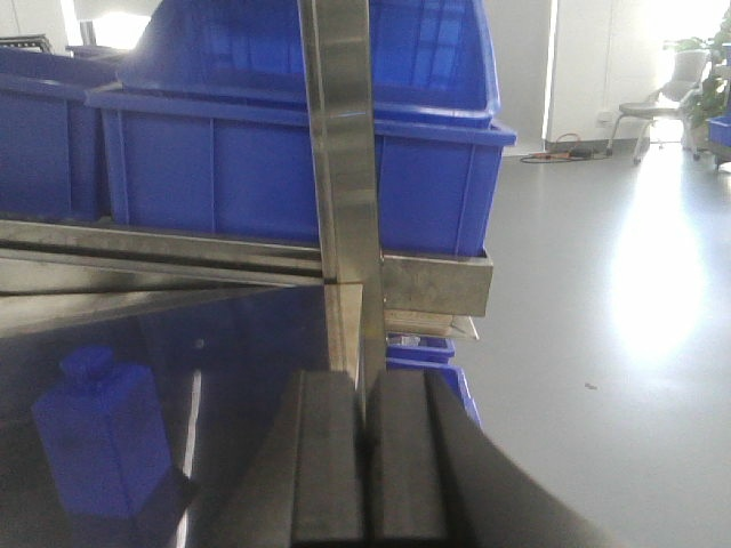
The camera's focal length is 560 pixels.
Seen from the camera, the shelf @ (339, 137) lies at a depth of 541 millimetres.
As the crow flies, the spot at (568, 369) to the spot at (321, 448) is 1659 millimetres.
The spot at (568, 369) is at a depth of 1616 millimetres.
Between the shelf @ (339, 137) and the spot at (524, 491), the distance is 489 millimetres.
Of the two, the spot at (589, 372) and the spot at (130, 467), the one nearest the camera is the spot at (130, 467).
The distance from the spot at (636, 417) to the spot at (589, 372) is 190 millimetres.
